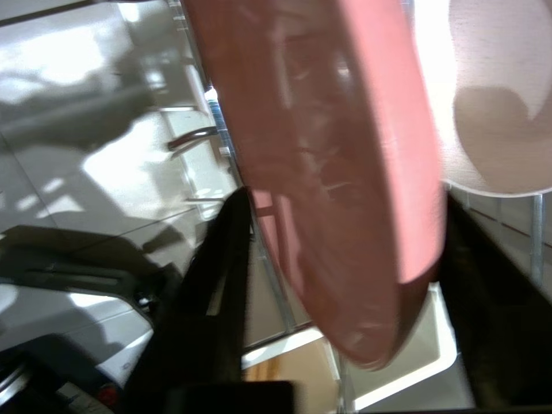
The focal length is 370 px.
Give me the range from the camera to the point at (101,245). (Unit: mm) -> 738
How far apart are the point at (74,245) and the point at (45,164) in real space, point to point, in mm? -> 155
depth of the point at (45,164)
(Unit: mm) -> 684
